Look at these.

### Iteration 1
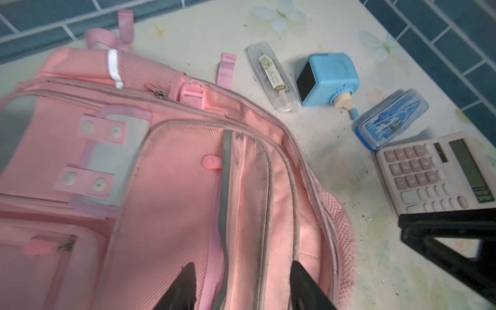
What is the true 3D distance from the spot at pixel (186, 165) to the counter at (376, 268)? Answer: The spot at pixel (186, 165) and the counter at (376, 268) are 29.7 cm apart.
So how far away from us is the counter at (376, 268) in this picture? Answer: The counter at (376, 268) has a depth from the camera of 25.0 cm.
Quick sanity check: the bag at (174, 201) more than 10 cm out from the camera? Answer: Yes.

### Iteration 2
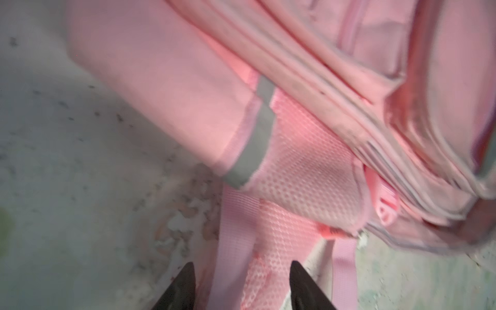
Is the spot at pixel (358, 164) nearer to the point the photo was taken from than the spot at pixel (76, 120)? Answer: No.
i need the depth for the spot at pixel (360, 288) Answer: The spot at pixel (360, 288) sits 18.8 cm from the camera.
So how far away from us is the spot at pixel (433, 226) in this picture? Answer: The spot at pixel (433, 226) sits 17.0 cm from the camera.
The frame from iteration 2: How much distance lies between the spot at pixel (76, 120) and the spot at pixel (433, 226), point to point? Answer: The distance of the spot at pixel (76, 120) from the spot at pixel (433, 226) is about 29.4 cm.
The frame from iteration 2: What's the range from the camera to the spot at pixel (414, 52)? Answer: Looking through the camera, the spot at pixel (414, 52) is about 10.5 cm away.
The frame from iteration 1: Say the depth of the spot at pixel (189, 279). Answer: The image puts the spot at pixel (189, 279) at a depth of 8.1 cm.
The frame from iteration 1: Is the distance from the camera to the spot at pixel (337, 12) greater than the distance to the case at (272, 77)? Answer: Yes.
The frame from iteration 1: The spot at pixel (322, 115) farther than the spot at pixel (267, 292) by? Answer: Taking the spot at pixel (267, 292) as the reference, the spot at pixel (322, 115) is farther away by 14.4 cm.
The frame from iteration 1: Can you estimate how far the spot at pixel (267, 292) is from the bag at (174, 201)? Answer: Measured in 3D, the distance from the bag at (174, 201) to the spot at pixel (267, 292) is 12.6 cm.
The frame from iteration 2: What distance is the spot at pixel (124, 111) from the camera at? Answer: The distance between the lens and the spot at pixel (124, 111) is 9.4 cm.
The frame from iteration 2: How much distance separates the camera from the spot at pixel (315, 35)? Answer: From the lens, the spot at pixel (315, 35) is about 8.3 cm away.
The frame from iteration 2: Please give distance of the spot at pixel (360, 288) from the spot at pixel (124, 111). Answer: The 3D distance between the spot at pixel (360, 288) and the spot at pixel (124, 111) comes to 26.2 cm.
